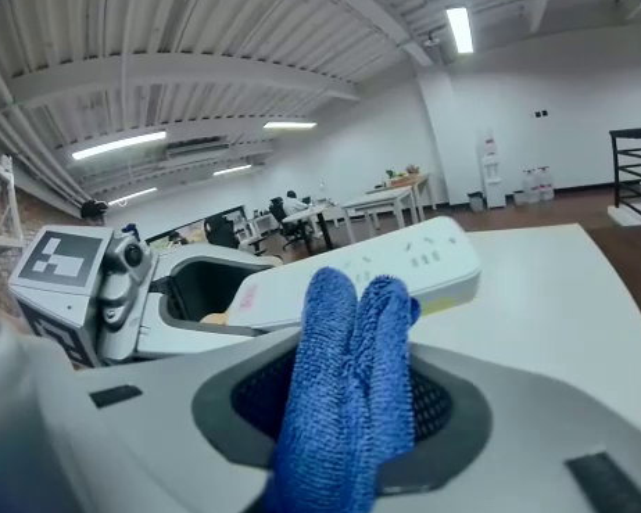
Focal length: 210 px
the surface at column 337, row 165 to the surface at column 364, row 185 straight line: 77 cm
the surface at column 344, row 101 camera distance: 359 cm
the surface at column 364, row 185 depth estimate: 417 cm
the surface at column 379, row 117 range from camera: 333 cm
